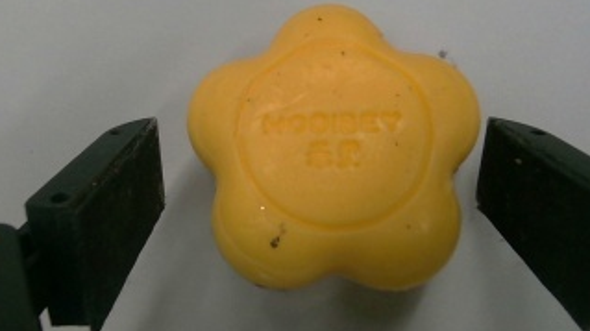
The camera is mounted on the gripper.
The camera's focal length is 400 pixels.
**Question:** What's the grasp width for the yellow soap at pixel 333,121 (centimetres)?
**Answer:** 5.9 centimeters

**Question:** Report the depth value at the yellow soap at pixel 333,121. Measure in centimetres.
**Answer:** 8.2 centimeters

